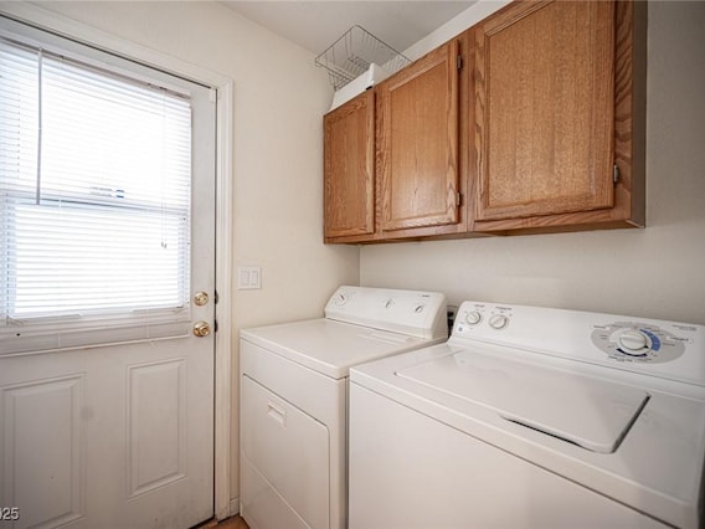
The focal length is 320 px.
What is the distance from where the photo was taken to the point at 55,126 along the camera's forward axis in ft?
3.89

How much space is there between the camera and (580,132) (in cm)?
100

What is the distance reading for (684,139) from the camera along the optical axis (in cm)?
106

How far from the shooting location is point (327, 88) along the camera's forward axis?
2.03m

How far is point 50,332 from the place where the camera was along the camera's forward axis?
1182mm

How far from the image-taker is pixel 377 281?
2111 millimetres

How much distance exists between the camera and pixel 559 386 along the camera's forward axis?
0.91m

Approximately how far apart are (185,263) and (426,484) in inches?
52.4

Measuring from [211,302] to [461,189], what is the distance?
1.29m

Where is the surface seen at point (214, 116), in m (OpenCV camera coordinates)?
(-0.70, -0.75, 1.59)

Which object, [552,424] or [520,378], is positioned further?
[520,378]

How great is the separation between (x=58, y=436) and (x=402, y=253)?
180 cm

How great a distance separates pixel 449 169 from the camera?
132 centimetres

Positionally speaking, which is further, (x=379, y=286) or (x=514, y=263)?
(x=379, y=286)

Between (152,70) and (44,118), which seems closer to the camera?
(44,118)

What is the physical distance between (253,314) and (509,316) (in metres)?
1.25

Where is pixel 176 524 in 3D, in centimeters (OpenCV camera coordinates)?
(-83, 123, 147)

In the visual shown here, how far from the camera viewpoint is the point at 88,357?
127cm

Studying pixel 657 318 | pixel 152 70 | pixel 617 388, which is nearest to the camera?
pixel 617 388

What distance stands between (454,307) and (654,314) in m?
0.76

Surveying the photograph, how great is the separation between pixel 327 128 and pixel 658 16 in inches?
58.2

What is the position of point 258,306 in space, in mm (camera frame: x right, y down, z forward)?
(-520, 231, 1738)

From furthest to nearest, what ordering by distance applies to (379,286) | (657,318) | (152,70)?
1. (379,286)
2. (152,70)
3. (657,318)
